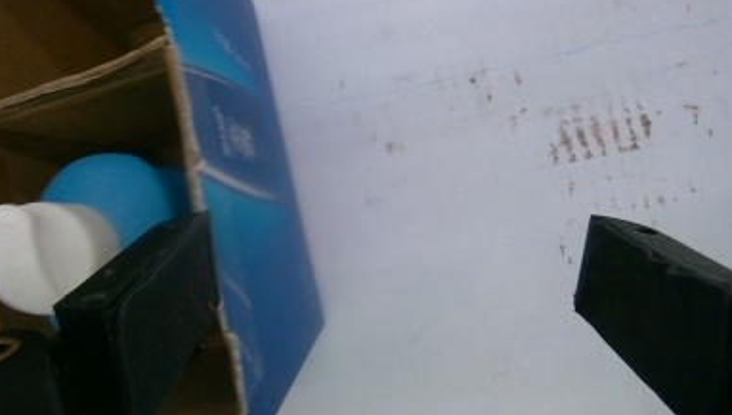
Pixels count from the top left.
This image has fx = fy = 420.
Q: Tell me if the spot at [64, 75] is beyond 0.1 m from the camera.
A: Yes.
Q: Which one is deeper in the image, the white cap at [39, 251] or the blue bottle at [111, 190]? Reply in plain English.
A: Comparing the white cap at [39, 251] and the blue bottle at [111, 190], the more distant object is the blue bottle.
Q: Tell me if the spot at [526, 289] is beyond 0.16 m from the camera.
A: Yes.
